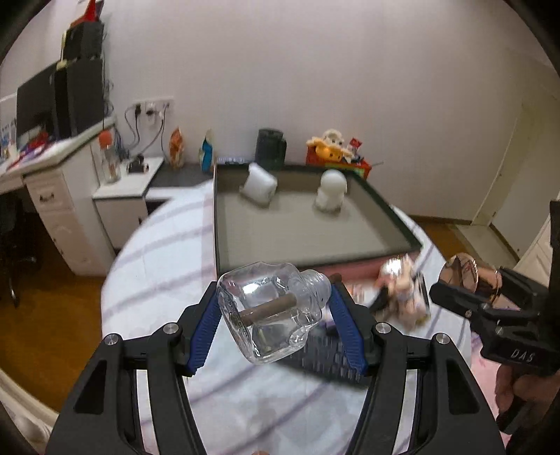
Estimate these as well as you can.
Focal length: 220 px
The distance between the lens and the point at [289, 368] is 17.7 centimetres.
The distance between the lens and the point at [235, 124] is 104.6 centimetres.
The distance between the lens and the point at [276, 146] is 101.7 centimetres.
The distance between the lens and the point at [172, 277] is 23.3 centimetres.
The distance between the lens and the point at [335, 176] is 35.0 centimetres.
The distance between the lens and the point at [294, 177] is 40.2 centimetres.
